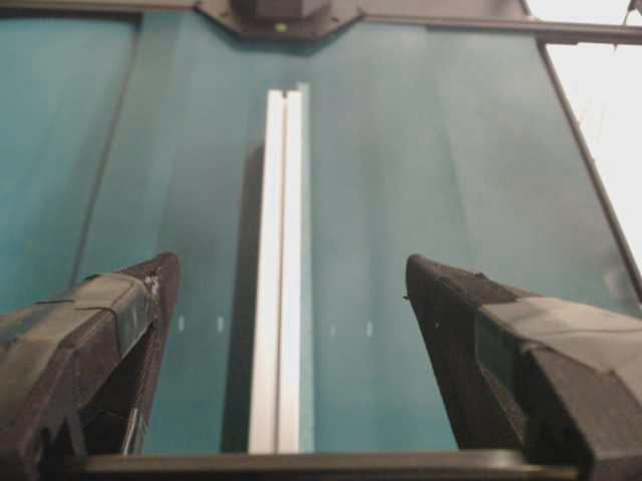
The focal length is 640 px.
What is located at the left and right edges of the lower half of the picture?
Gripper fingers wrapped with tape
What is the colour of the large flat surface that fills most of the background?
Teal, or blue-green
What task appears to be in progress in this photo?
A gripper appears to be approaching a long white strip, possibly to grasp it.
Find out if the spot at pixel (x=548, y=269) is farther than 100 centimetres from the camera
No.
I want to know how far the spot at pixel (x=514, y=160) is from the rail at (x=279, y=280). Use centimeters.
28.9 centimetres.
